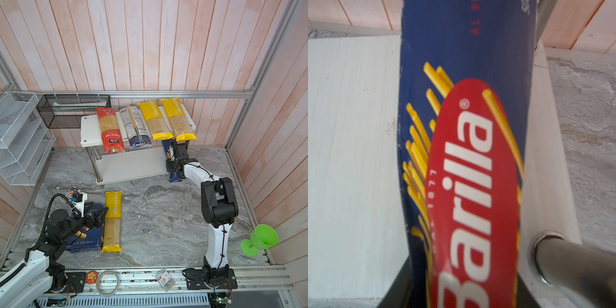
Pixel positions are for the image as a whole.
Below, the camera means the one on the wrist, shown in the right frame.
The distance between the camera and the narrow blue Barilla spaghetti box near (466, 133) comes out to 59 millimetres.
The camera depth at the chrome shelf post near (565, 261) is 86 millimetres.
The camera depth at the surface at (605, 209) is 187 millimetres.
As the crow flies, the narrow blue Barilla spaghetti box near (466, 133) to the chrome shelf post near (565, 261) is 78 millimetres.
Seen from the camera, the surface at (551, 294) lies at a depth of 110 millimetres.
